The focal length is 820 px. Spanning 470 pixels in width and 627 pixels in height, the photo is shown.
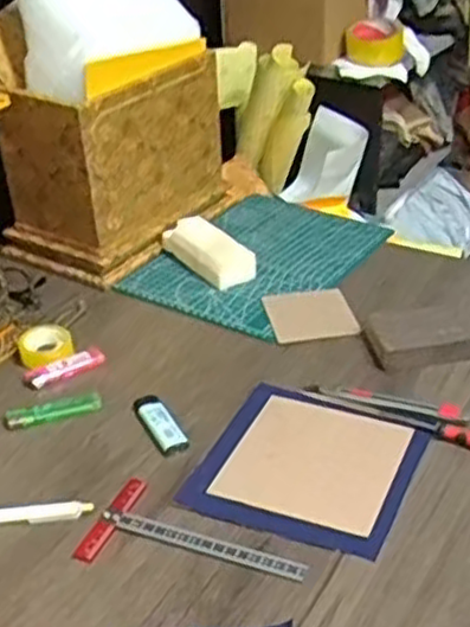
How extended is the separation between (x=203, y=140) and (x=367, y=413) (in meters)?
0.462

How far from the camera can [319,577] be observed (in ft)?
1.930

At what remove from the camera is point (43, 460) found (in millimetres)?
717

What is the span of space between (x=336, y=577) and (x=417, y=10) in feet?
3.965

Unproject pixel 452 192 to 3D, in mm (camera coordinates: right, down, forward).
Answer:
(497, -275, 1862)

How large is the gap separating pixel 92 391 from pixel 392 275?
15.18 inches

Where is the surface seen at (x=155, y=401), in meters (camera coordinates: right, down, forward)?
(-0.073, 0.082, 0.767)

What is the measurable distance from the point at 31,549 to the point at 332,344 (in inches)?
14.61

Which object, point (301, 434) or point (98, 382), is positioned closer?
point (301, 434)

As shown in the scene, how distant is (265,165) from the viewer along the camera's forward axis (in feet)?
4.685

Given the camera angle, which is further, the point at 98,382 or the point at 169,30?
the point at 169,30

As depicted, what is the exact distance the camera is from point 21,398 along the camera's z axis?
787 millimetres

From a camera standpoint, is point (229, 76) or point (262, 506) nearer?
point (262, 506)

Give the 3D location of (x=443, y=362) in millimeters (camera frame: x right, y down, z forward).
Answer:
(207, 48, 801)

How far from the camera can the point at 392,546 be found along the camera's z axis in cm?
60.9

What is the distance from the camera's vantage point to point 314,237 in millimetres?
1045

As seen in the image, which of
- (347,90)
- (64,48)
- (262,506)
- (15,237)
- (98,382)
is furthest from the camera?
(347,90)

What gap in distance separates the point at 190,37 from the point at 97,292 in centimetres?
33.5

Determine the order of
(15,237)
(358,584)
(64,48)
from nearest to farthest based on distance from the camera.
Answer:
(358,584) < (64,48) < (15,237)

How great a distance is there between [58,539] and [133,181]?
0.462 metres

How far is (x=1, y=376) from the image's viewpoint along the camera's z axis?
817mm

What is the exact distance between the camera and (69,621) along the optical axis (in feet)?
1.880

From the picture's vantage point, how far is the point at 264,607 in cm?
56.8
